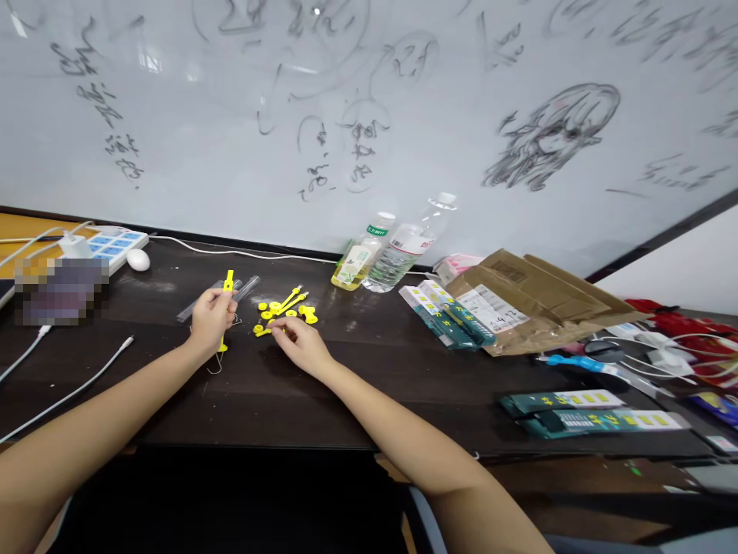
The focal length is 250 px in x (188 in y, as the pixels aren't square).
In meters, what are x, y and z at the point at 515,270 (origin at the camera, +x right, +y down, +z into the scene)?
(0.278, -0.016, 0.613)

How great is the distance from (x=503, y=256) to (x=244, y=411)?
616 mm

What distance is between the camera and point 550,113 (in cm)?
58.1

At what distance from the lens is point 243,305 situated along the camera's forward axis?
453 millimetres

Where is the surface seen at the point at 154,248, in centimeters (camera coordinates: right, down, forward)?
(-51.3, -9.6, 49.5)

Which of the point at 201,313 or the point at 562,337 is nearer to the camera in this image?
the point at 201,313

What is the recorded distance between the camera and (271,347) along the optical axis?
400 mm

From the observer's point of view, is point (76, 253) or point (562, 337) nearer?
point (76, 253)

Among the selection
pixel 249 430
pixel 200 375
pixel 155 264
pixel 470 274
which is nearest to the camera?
pixel 249 430

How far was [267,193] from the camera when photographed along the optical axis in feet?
1.788

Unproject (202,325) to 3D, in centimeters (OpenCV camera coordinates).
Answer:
(-22.3, 8.8, 29.2)

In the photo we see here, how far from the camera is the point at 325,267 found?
68.8 centimetres

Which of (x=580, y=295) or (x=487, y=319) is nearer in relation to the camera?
(x=580, y=295)

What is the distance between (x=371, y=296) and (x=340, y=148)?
453 mm

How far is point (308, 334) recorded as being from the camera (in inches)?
13.99

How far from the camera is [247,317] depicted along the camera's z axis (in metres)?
0.429

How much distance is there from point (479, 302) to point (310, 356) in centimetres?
44.7

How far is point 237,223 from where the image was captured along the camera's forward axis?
57.8cm

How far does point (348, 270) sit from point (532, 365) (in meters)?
0.469

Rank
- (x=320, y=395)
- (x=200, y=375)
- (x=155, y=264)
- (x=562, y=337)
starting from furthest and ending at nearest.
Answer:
1. (x=562, y=337)
2. (x=155, y=264)
3. (x=320, y=395)
4. (x=200, y=375)

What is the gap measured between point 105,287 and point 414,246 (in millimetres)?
610

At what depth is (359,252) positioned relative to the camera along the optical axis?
21.82 inches

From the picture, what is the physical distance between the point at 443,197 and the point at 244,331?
0.492m
